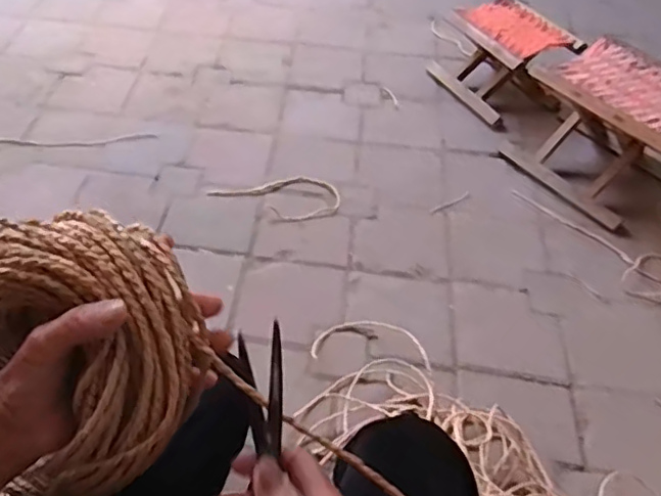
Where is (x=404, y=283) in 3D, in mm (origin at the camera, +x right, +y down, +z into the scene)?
(143, 74, 1242)

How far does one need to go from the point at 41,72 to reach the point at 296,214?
0.872m

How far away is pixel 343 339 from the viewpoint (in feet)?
3.689

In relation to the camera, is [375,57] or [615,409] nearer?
[615,409]

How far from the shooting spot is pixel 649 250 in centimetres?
139.3

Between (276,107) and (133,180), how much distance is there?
46.0 centimetres

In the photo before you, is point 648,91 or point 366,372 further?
point 648,91

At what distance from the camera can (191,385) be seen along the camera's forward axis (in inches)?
15.18

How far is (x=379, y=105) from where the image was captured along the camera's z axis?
5.466ft

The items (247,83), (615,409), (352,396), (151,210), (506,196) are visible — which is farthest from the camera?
(247,83)

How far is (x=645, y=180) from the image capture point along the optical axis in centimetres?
153.1

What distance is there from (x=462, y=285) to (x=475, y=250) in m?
0.106

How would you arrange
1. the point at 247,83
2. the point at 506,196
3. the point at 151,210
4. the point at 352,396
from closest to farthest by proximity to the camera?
the point at 352,396 → the point at 151,210 → the point at 506,196 → the point at 247,83

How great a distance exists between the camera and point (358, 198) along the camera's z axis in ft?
4.555

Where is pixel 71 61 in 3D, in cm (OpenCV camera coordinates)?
(-73.9, -52.8, 164.7)

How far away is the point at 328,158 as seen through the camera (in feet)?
4.839

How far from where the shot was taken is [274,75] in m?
1.691

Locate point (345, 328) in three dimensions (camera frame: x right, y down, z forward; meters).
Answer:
(0.025, 0.153, 1.139)

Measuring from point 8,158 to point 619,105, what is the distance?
52.97 inches

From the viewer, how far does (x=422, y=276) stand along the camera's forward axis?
1.263 metres

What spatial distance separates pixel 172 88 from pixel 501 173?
0.879 m

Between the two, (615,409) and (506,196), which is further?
(506,196)

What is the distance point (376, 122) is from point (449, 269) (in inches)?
19.95
